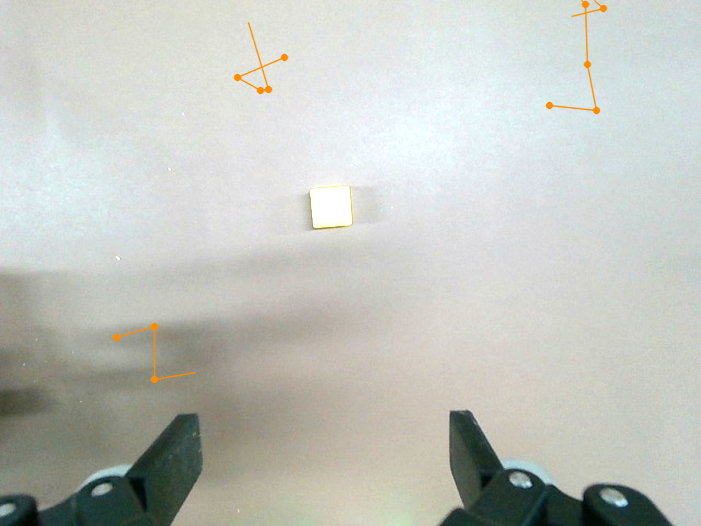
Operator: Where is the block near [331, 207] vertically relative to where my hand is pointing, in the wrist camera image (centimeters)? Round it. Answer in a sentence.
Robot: It's 9 centimetres up.
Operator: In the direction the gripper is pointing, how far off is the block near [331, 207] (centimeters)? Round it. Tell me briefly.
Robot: About 40 centimetres along the axis.
